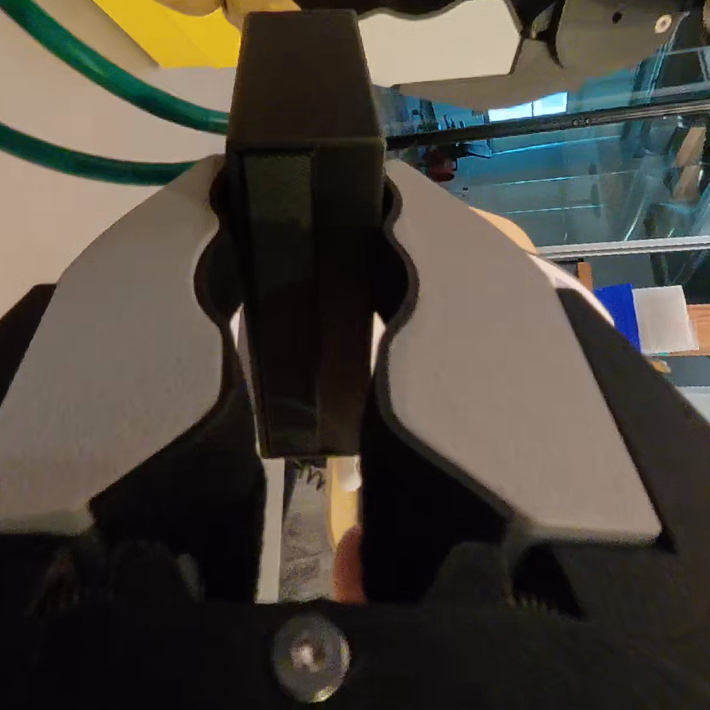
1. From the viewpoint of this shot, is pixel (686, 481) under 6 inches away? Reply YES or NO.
YES.
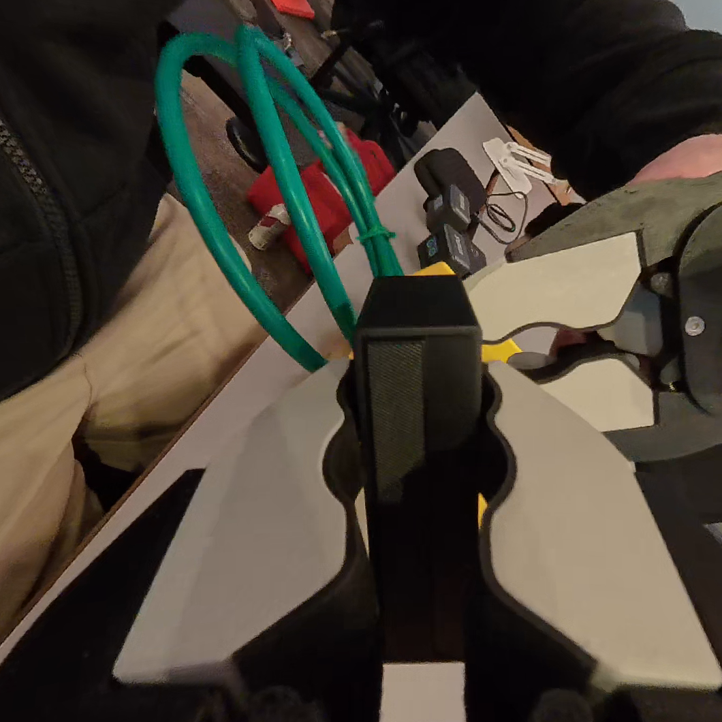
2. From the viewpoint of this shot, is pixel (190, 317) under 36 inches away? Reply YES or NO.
YES.
